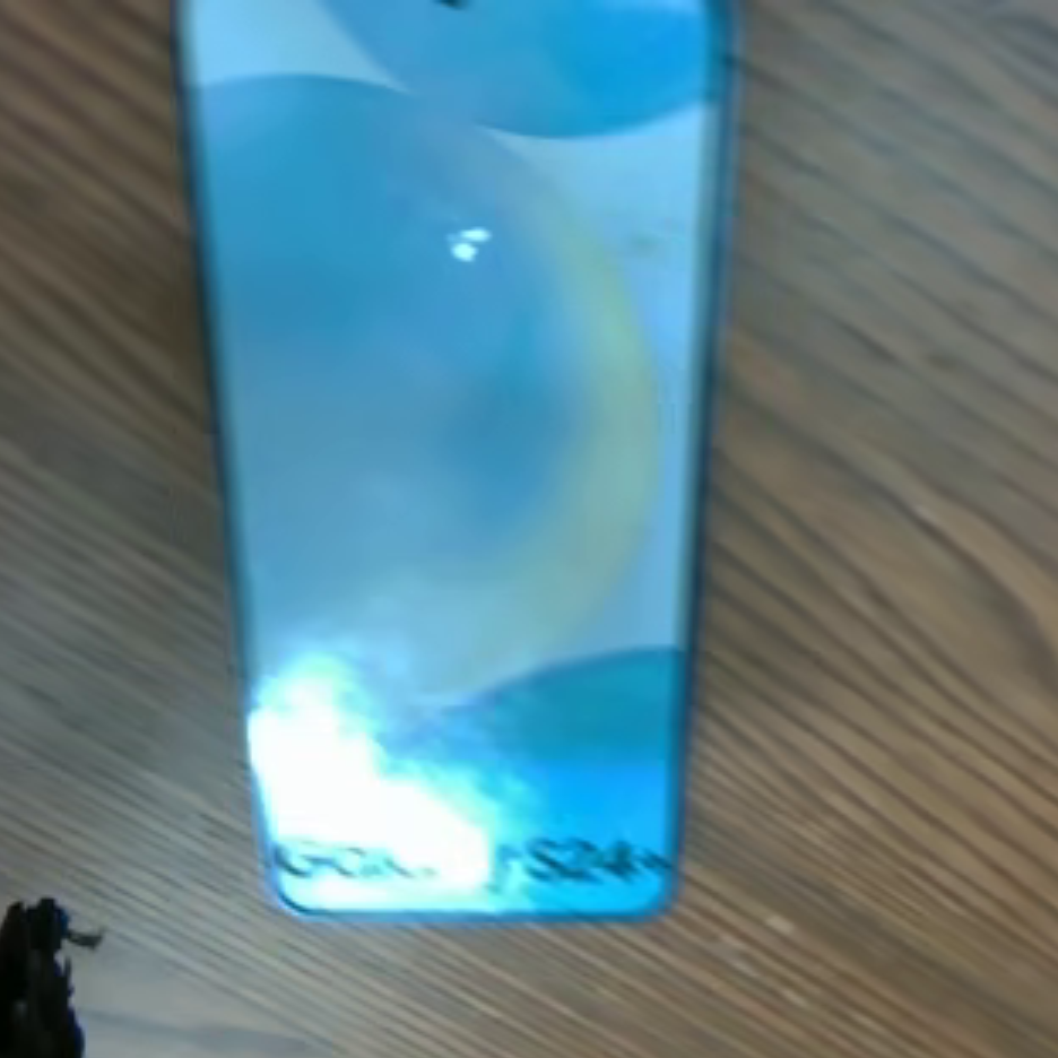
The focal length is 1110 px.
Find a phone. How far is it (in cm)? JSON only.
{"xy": [456, 150], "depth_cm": 15.3}
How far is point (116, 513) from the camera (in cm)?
18.2
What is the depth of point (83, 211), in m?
0.163
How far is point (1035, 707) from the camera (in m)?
0.202
